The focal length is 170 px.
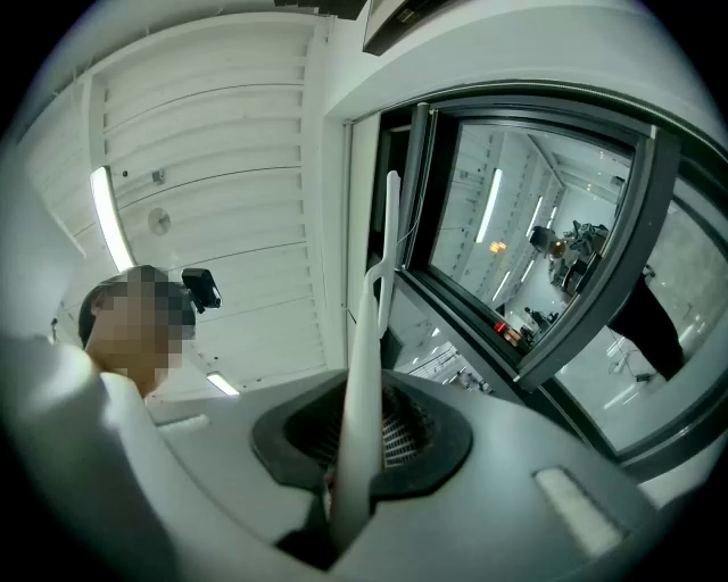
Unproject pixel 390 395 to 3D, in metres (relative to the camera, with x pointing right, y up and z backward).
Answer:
(0.013, -0.059, -0.084)

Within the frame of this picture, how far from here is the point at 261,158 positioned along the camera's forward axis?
108.2 cm

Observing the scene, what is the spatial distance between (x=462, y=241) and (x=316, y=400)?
11.302ft

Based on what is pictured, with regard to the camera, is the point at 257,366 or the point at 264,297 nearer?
the point at 264,297

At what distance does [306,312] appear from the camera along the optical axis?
226.4 cm

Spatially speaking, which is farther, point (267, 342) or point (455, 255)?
point (455, 255)

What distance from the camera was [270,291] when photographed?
1.84 meters

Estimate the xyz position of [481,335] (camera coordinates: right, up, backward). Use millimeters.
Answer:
(421, -179, -547)

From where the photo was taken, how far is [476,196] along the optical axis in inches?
92.85

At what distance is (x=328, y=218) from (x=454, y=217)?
6.687 feet

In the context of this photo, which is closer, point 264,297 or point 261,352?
point 264,297

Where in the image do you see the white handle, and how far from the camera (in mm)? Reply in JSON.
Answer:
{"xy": [367, 374], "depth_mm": 89}

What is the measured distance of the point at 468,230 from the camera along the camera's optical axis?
9.080 feet

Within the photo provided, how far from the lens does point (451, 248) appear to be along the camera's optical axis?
283.7cm

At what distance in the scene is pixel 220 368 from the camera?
6.857 feet

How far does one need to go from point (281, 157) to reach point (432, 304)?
5.218 ft

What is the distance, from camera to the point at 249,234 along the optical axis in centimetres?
140.0

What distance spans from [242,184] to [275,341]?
6.840 feet
